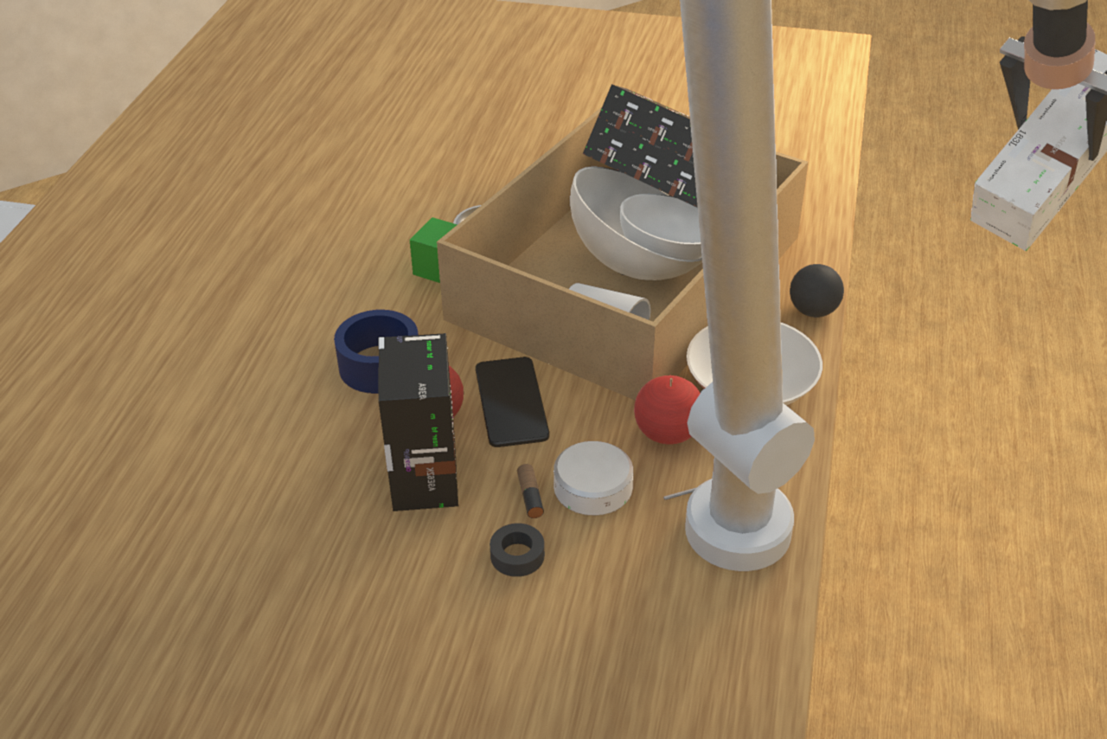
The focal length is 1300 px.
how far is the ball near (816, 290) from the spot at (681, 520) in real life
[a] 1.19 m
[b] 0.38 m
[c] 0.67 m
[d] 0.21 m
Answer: b
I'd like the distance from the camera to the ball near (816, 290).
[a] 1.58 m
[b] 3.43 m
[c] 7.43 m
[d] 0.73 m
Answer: a
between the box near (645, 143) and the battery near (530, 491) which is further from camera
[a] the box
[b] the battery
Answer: a
